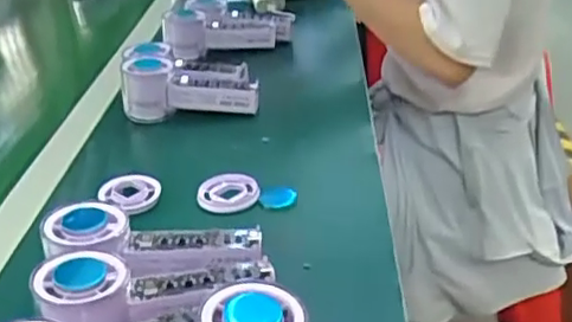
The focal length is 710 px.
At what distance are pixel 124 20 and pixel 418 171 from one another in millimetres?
759

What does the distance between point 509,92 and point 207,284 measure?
0.636 meters

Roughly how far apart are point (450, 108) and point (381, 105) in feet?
0.512

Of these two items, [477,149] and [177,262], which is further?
[477,149]

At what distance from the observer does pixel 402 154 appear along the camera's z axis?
968 millimetres

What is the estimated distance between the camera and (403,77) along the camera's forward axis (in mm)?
926

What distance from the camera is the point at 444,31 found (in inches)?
29.99

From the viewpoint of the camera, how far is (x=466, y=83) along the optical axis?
35.21 inches

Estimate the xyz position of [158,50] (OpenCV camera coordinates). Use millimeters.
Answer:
(-143, -124, 784)

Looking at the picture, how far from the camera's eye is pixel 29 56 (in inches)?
106.19

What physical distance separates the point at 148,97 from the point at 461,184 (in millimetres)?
447

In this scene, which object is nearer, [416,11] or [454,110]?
[416,11]

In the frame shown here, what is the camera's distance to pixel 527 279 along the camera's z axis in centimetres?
102.4

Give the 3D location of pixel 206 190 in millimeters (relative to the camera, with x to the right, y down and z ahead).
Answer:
(-69, 25, 610)

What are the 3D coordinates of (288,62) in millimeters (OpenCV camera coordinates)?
(3, -129, 926)

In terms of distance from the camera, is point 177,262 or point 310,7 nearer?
point 177,262

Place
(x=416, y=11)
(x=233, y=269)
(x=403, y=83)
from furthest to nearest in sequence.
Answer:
1. (x=403, y=83)
2. (x=416, y=11)
3. (x=233, y=269)

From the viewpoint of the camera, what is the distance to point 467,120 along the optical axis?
93.2 centimetres

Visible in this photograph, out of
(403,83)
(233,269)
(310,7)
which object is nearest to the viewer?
(233,269)

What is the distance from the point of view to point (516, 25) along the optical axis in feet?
3.149

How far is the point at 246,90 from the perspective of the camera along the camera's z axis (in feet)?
2.428

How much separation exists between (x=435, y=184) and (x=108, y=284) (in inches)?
24.29
